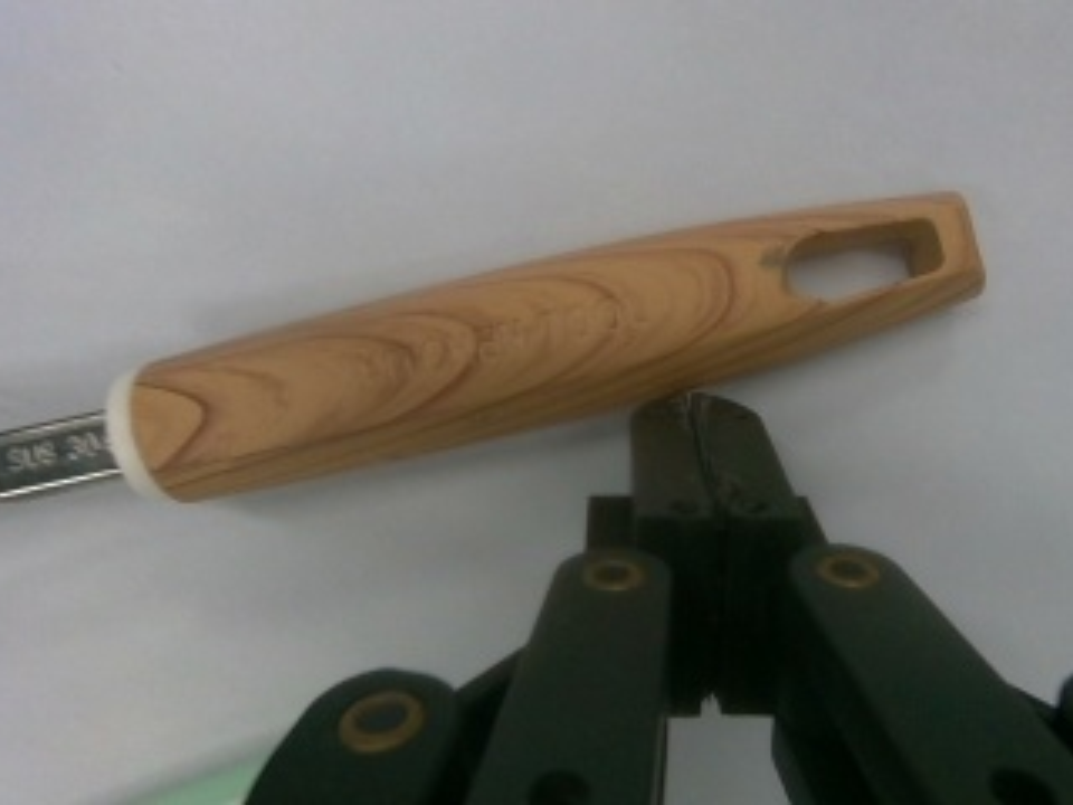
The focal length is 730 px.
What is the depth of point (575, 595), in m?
0.070
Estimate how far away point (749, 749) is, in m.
0.111
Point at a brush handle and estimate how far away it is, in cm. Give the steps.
Pixel: (568, 337)
Endpoints: (118, 445), (975, 238)
Span in the image = sqrt((975 - 118)^2 + (445 - 238)^2) = 882 px
Physical span ≈ 13.4 cm
Distance from the camera = focal length * physical span / span in the image = 730 * 13.4 / 882 = 11.1 cm
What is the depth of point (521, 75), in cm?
12.0
